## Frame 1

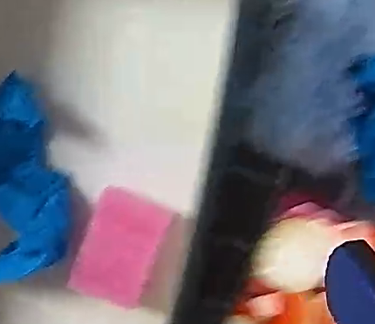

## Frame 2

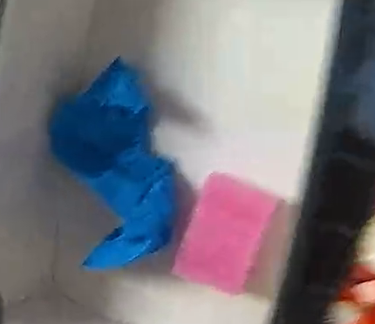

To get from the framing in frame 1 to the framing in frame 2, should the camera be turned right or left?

left

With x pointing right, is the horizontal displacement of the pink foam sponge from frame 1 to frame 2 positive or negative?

positive

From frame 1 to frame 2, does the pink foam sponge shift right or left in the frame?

right

